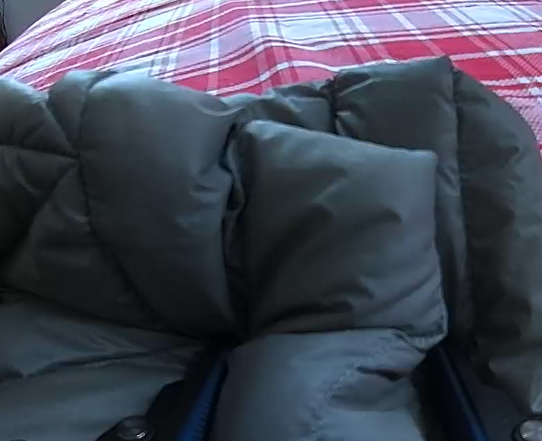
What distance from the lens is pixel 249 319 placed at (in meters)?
0.10

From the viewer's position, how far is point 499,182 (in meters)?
0.10

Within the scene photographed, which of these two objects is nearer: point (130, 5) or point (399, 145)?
point (399, 145)

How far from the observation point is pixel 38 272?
0.361 feet

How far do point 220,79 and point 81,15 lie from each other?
1.913 feet

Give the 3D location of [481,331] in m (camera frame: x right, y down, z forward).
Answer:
(0.052, 0.027, 0.093)

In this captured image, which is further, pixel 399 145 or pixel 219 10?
pixel 219 10

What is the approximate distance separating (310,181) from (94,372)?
76 millimetres

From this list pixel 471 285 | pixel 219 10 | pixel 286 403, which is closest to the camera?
pixel 286 403

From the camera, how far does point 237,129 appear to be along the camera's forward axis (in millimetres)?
115

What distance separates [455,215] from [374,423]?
57 mm

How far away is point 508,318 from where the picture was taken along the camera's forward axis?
3.45 inches

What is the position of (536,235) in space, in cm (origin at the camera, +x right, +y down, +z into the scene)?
(6.7, 0.3, 9.2)

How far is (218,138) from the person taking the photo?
0.11 meters

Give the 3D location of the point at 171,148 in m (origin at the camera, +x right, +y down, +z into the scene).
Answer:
(-0.026, -0.018, 0.105)

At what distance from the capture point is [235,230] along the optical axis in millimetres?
105

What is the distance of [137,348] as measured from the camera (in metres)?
0.11

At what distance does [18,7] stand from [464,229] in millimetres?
2412

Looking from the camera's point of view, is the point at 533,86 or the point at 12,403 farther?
the point at 533,86

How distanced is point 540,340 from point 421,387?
31 mm

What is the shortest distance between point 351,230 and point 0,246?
4.03 inches

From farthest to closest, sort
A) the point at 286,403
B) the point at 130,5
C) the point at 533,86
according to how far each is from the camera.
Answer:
1. the point at 130,5
2. the point at 533,86
3. the point at 286,403

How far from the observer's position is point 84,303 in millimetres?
110
